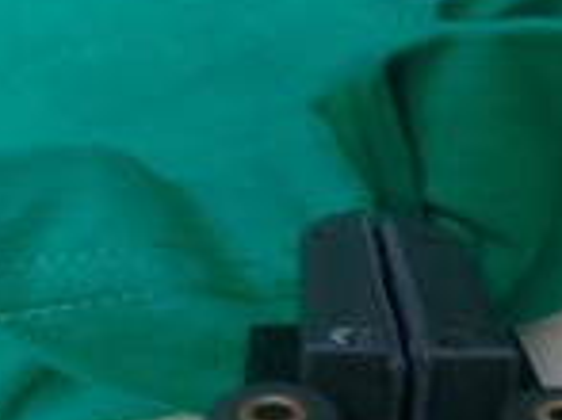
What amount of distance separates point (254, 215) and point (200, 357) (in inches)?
1.24

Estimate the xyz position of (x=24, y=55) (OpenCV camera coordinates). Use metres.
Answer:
(-0.056, -0.034, 0.182)

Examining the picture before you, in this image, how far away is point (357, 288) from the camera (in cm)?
8.7

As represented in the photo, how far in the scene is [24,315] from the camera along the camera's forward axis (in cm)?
13.0

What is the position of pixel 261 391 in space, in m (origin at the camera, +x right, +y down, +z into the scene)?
(-0.002, 0.016, 0.074)

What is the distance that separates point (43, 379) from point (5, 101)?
0.067 m

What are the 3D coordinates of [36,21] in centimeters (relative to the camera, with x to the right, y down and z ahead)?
(-5.5, -4.2, 18.6)

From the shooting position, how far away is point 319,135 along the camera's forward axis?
0.162m

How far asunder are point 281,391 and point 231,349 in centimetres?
5.6

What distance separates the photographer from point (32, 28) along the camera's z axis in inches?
7.30

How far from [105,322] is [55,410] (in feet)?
0.071

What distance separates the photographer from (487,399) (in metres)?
0.074

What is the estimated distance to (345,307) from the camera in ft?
0.272

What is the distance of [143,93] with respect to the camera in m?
0.174

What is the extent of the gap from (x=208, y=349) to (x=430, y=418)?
0.059 metres

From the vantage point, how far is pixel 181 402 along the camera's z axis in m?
0.126

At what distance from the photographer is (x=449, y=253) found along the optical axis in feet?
0.306

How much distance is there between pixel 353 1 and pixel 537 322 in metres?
0.081

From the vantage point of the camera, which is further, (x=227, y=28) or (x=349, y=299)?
(x=227, y=28)
